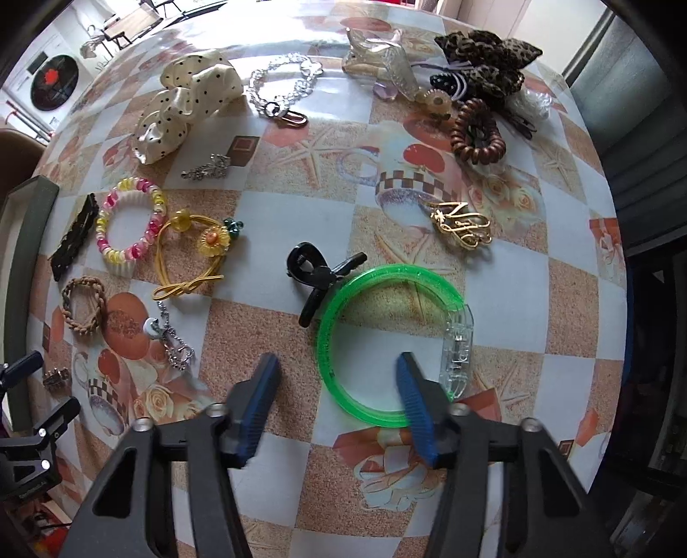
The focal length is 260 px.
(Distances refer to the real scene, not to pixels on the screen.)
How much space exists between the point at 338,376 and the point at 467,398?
70mm

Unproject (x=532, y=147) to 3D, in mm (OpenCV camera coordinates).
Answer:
(160, -119, 146)

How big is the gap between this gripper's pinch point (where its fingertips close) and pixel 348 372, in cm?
0.8

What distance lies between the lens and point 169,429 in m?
0.068

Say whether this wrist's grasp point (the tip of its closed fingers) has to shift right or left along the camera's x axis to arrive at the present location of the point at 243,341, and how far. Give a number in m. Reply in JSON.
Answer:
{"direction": "left", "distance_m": 0.048}

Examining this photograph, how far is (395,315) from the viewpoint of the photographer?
0.128m

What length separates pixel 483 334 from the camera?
126mm

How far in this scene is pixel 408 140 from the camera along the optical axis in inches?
5.66

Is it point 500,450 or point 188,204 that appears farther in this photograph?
point 188,204

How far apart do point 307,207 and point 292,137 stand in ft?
0.176

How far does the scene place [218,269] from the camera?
13.2cm

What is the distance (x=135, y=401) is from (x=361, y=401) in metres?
0.138

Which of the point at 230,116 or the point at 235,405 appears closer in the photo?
the point at 235,405

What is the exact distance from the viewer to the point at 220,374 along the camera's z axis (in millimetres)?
123

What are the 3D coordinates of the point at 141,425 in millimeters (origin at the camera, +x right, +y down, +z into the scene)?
(-65, 44, 62)

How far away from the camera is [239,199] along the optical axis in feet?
0.453

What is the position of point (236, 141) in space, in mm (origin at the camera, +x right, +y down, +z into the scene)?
(-66, -100, 145)

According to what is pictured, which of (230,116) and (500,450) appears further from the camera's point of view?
(230,116)

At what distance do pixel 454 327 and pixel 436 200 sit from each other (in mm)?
71

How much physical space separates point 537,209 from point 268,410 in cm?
20.1

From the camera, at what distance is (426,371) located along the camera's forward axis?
0.123 metres

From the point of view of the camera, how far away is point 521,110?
0.141m

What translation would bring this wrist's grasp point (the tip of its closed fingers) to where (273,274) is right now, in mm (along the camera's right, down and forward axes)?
(-33, -46, 2)

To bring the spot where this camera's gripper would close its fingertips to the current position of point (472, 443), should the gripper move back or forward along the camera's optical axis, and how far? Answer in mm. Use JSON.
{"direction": "back", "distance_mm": 69}

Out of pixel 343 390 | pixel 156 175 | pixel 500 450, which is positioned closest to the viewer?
pixel 500 450

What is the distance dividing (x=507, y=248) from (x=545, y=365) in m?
0.078

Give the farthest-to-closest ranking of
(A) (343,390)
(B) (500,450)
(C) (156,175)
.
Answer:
(C) (156,175)
(A) (343,390)
(B) (500,450)
